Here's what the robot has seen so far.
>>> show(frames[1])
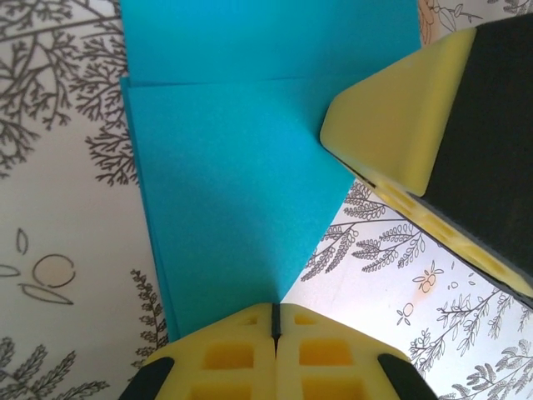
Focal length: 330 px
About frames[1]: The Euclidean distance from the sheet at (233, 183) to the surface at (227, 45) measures 3.4 centimetres.
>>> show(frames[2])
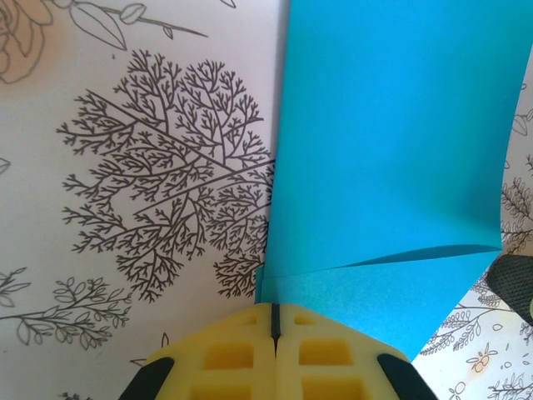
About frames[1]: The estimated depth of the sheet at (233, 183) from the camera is 8.5 centimetres.
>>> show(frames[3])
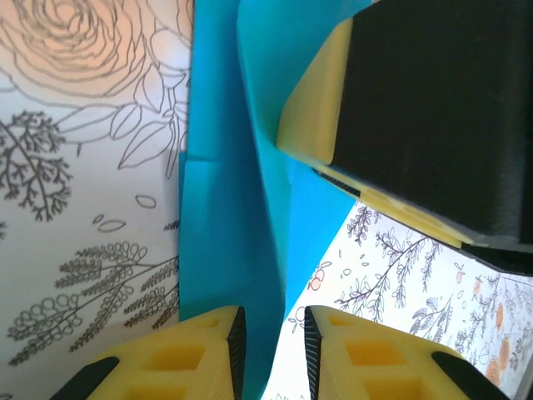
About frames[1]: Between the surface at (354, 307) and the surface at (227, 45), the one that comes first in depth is the surface at (227, 45).
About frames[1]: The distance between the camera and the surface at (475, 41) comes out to 6.1 centimetres.
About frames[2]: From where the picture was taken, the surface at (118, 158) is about 7.4 centimetres away.
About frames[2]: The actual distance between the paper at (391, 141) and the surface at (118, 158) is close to 7.9 centimetres.
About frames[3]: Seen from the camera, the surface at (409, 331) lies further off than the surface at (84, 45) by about 10.1 centimetres.
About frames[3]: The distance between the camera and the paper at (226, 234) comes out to 9.7 centimetres.
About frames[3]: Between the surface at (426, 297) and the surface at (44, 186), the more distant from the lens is the surface at (426, 297).
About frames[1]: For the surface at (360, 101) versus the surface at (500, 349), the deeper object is the surface at (500, 349).
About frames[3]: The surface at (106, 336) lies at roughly 7.8 centimetres from the camera.
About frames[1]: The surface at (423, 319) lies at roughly 13.4 centimetres from the camera.
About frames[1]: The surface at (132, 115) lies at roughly 7.1 centimetres from the camera.
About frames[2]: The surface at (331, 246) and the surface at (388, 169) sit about 3.1 centimetres from each other.
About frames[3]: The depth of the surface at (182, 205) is 9.0 centimetres.
